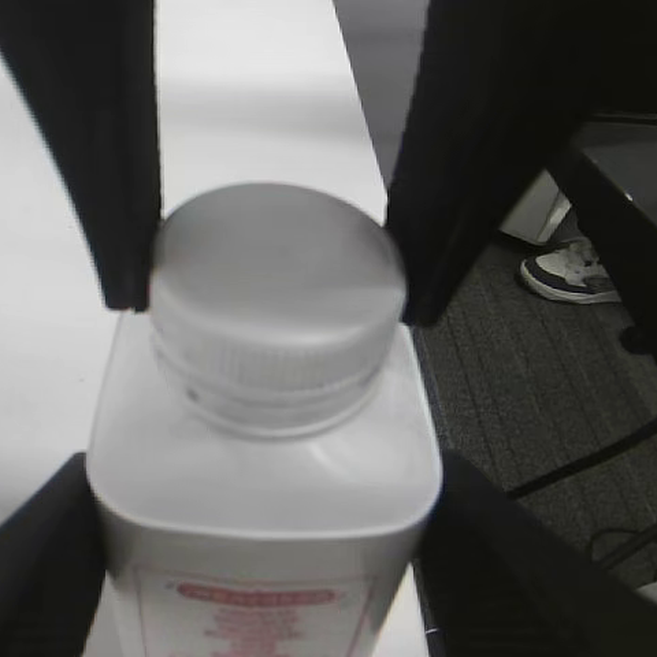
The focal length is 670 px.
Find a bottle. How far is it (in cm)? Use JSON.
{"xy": [264, 466], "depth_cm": 9.9}
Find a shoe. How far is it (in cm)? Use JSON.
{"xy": [574, 268], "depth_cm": 127.8}
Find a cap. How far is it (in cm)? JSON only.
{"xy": [279, 294], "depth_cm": 9.2}
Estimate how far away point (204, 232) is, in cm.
9.9
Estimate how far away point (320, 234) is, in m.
0.101
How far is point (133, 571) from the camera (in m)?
0.110
